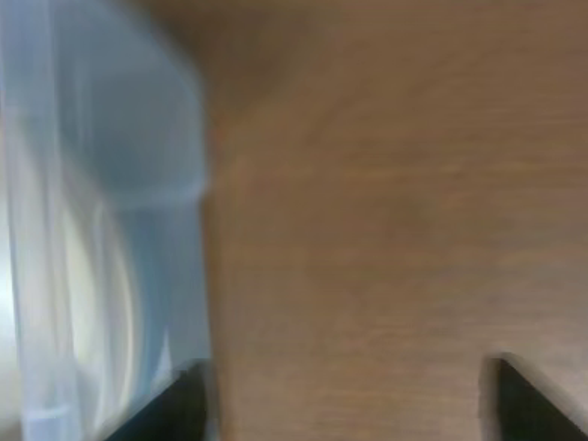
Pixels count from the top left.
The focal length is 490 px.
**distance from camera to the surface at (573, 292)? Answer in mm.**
around 215 mm

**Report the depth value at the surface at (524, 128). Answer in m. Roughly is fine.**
around 0.22 m

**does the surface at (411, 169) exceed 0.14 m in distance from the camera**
yes

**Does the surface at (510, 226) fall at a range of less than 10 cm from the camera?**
no

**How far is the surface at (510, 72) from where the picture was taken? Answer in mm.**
around 221 mm

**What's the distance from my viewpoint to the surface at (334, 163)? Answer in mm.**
around 244 mm

